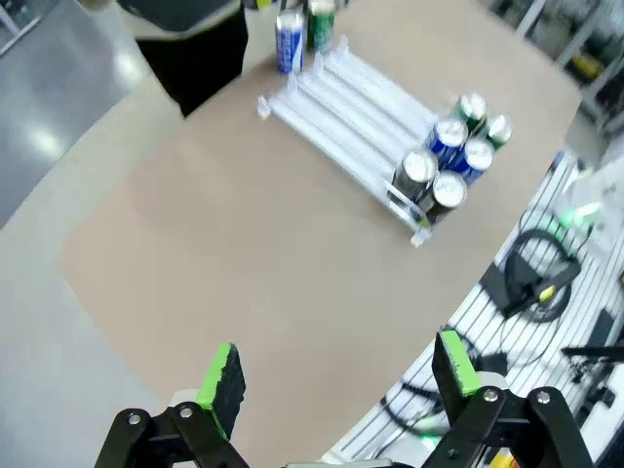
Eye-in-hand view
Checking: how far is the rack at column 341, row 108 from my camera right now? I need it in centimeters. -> Approx. 63.2 cm.
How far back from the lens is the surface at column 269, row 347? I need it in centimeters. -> Approx. 53.4 cm.
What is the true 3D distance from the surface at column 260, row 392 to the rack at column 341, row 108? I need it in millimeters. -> Approx. 517 mm.
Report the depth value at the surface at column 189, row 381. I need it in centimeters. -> Approx. 51.8 cm.
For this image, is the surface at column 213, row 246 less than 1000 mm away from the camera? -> Yep.
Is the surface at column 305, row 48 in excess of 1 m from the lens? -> Nope.
